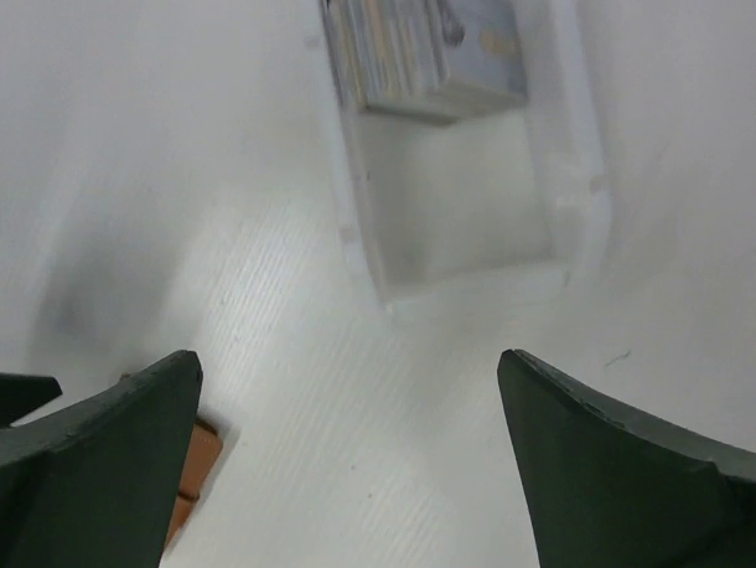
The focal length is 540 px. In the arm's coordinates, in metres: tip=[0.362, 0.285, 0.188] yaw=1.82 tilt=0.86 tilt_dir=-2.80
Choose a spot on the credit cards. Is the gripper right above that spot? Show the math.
Credit cards: pixel (425, 50)
Where the gripper would land: (382, 317)
Error right in the picture: about 0.025 m
Error up in the picture: about 0.126 m
Picture right, in the arm's axes = (cos(yaw), sin(yaw)) = (cos(1.82), sin(1.82)) = (-0.247, 0.969)
Picture up, in the arm's axes = (-sin(yaw), cos(yaw)) = (-0.969, -0.247)
Move = error right * picture right + error up * picture up = 0.025 * (-0.247, 0.969) + 0.126 * (-0.969, -0.247) = (-0.128, -0.007) m
Goal = tip + move = (0.362, 0.285) + (-0.128, -0.007) = (0.234, 0.278) m
Distance to move = sqrt((-0.128)^2 + (-0.007)^2) = 0.128 m
Lined up (within 0.02 m)? 0.128 >= 0.02, so no
